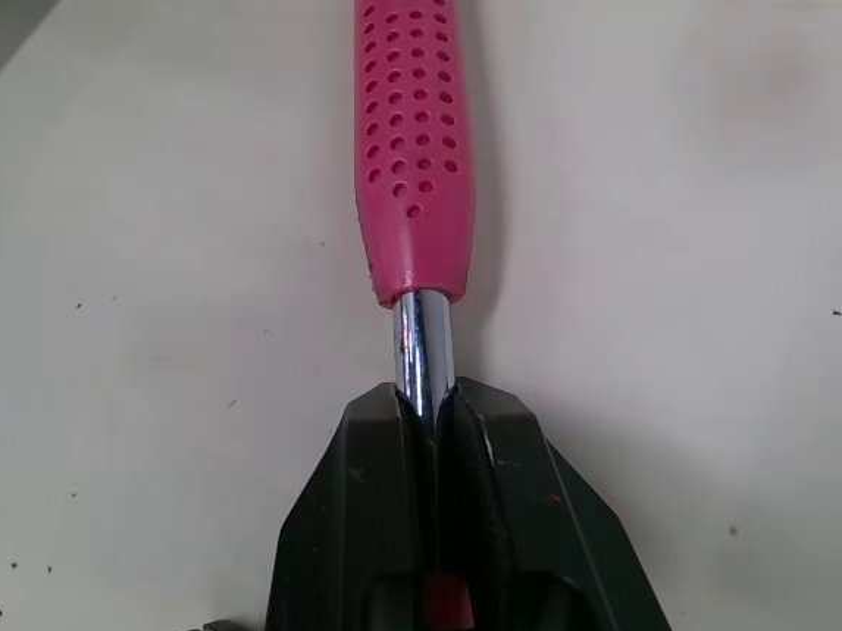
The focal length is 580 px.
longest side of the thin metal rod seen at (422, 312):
22 mm
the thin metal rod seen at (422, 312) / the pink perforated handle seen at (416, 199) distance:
20 mm
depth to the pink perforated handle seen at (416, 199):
99 mm
